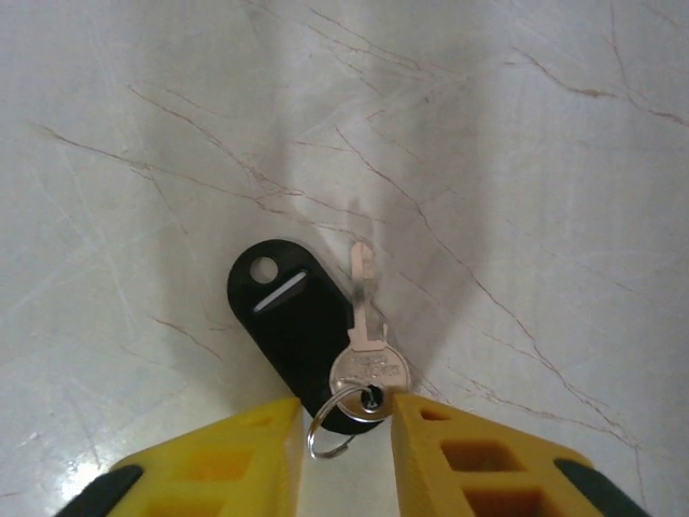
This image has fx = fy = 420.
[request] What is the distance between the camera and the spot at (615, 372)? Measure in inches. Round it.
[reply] 4 in
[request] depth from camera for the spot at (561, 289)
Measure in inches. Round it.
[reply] 4 in
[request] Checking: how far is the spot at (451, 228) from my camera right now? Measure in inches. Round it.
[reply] 4 in
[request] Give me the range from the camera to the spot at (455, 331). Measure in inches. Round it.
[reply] 4 in
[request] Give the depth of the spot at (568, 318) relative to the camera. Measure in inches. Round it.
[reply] 4 in
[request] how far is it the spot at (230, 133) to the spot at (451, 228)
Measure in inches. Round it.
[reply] 2 in
